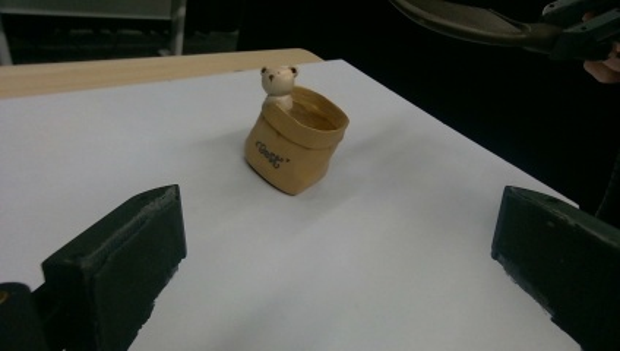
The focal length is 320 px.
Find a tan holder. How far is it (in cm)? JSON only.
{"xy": [296, 135], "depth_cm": 26.4}
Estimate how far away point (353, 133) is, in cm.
44.2
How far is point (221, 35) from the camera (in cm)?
234.9
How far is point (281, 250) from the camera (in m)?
0.255
